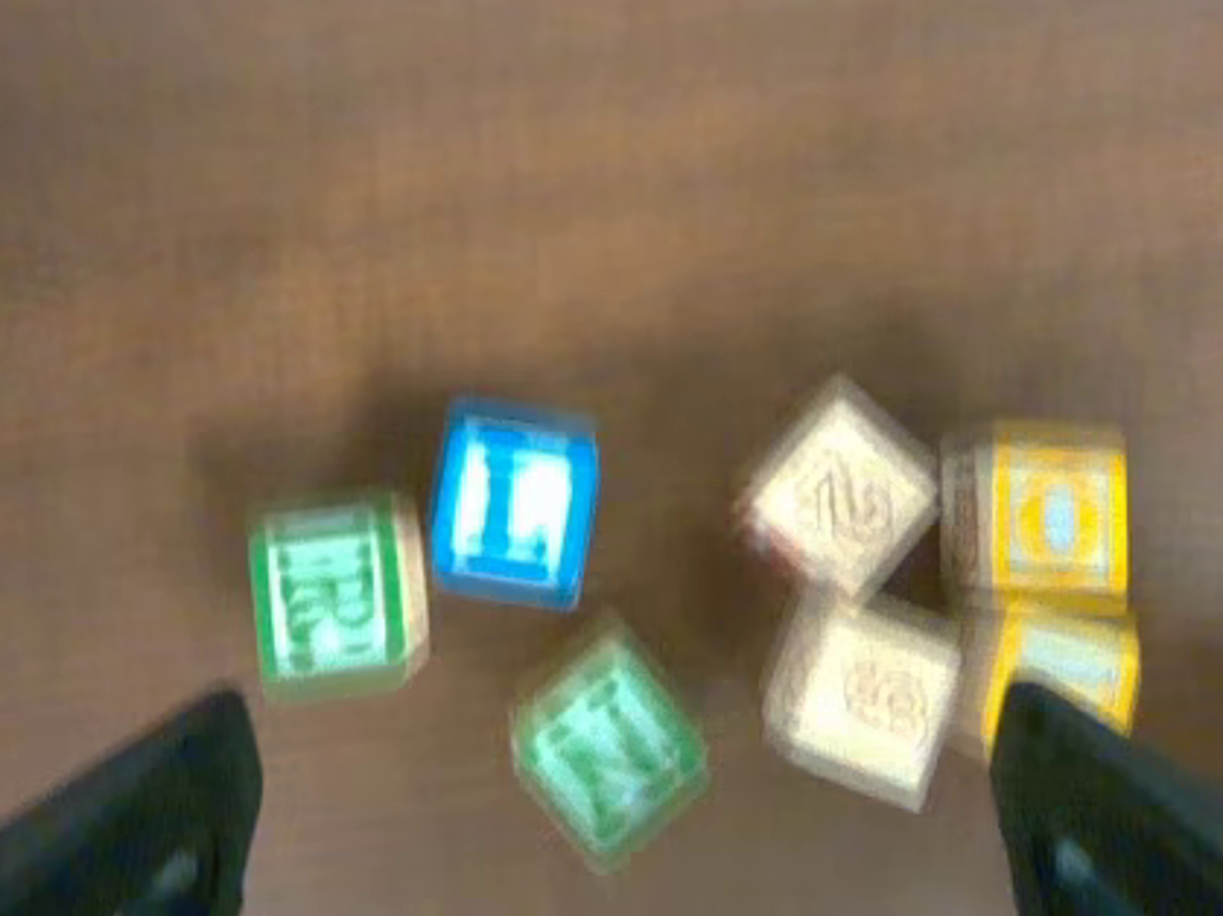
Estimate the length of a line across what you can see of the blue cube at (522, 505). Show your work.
True size ≈ 3.4 cm
Edges: (436, 491), (594, 517)
Apparent size = √((594 - 436)² + (517 - 491)²) = 160 px
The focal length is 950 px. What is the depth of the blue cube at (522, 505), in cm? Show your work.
Depth = focal length × true size / apparent size = 950 × 3.4 / 160 = 20.2 cm
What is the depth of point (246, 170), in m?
0.238
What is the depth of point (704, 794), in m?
0.222
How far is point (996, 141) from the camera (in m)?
0.251
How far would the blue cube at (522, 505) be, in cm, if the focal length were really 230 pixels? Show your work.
Depth = focal length × true size / apparent size = 230 × 3.4 / 160 = 4.9 cm
